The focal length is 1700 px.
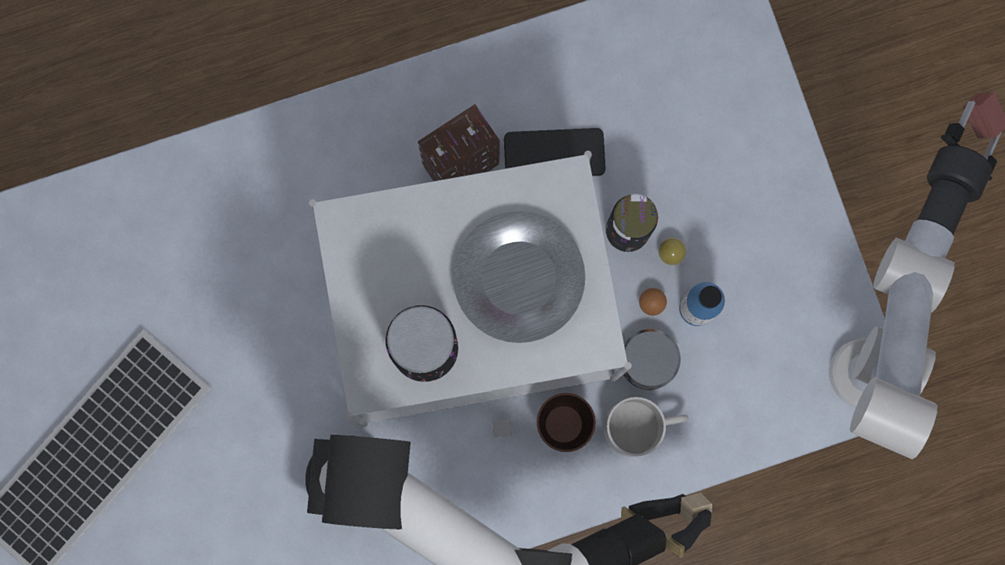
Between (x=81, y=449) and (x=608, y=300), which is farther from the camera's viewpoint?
(x=81, y=449)

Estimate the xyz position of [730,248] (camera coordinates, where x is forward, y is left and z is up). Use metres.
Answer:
(2.460, -0.329, 0.049)

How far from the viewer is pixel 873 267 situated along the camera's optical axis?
3.409 m

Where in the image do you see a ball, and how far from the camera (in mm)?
[672, 251], 2419 mm

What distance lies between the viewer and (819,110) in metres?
3.446

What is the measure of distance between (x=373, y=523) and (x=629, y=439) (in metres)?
0.610

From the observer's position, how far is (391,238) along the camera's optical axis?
2.181 metres

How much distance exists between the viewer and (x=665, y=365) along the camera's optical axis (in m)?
2.404

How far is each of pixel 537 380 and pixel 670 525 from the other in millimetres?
1269

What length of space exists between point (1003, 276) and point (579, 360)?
1543 millimetres

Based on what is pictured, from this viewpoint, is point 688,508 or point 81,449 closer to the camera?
point 688,508

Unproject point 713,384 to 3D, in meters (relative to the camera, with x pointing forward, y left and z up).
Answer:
(2.437, -0.302, -0.145)

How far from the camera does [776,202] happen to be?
8.098 feet

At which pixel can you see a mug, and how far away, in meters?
(637,427), 2.425 meters

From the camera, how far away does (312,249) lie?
245.5 centimetres

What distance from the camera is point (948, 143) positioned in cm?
232.3

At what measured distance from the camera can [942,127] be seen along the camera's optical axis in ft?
11.298

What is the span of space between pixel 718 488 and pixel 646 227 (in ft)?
3.823
